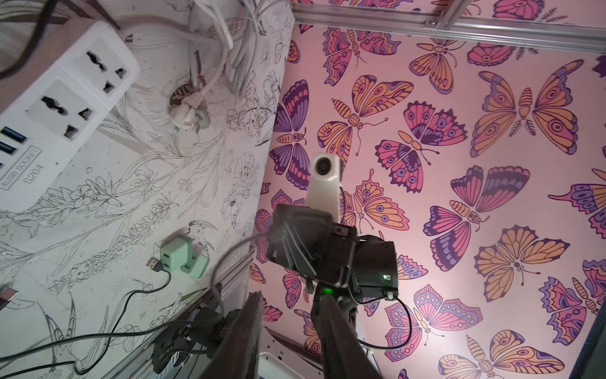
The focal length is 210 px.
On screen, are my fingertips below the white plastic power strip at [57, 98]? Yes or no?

Yes

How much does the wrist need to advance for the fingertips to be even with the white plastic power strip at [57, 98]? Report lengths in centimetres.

12

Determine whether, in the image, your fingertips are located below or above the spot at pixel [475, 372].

Above

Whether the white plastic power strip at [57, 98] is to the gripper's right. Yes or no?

No

